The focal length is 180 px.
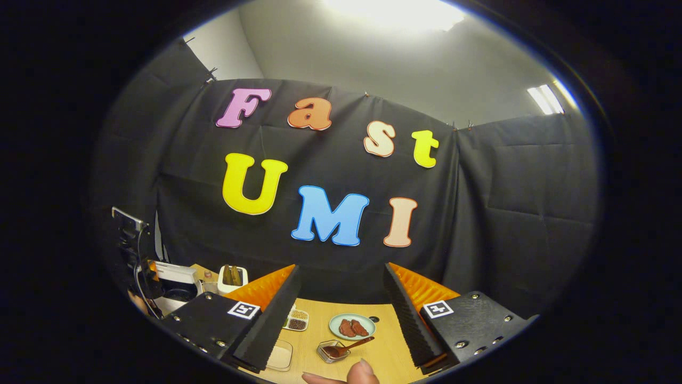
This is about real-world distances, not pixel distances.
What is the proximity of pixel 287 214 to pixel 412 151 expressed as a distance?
2.548 ft

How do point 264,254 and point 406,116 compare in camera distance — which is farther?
point 406,116

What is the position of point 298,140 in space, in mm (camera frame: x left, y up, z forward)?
(209, 302, 768)

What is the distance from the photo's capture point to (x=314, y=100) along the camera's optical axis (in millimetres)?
788

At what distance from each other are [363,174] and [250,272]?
84.2 cm

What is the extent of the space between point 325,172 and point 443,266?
897 millimetres

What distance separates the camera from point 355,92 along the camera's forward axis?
85.9 cm

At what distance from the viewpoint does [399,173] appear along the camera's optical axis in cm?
87.4

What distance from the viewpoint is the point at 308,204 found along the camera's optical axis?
78.6 centimetres

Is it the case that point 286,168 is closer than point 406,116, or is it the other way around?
point 286,168

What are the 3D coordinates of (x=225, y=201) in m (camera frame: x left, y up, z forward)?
(0.579, -0.038, 0.702)

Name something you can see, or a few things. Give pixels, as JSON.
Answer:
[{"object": "cooker", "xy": [173, 283]}, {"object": "wooden bench", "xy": [383, 351]}]

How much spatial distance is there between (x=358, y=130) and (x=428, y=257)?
36.07 inches

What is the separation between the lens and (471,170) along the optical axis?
2.628 ft

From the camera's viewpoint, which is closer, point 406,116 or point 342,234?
point 342,234

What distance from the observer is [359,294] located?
2.666 ft

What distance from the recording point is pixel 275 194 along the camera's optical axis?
0.751 meters

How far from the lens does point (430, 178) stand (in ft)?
2.981
